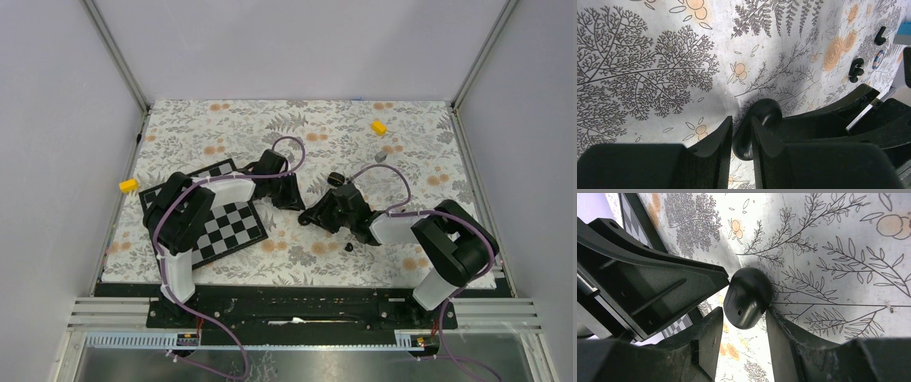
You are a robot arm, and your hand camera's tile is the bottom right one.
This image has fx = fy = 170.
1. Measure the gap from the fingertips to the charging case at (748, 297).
I'd put it at 1.0 inches.
